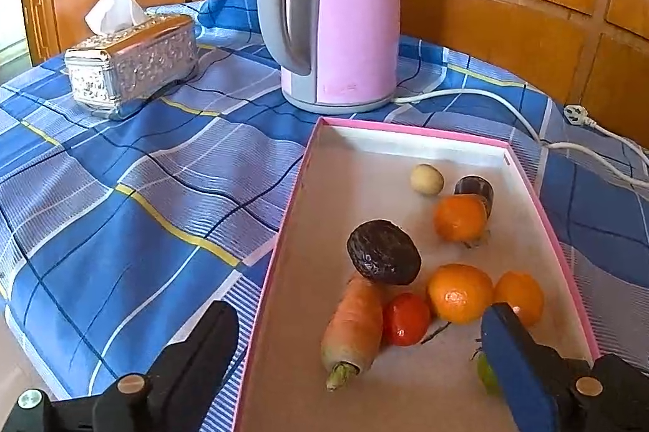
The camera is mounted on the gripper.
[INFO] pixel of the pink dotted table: no pink dotted table in view
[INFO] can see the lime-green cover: no
[INFO] pixel of the pink kettle: (334, 4)
[INFO] the silver tissue box depth from viewpoint: 39.4 centimeters
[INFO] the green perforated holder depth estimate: green perforated holder not found
[INFO] red tomato pixel: (405, 318)
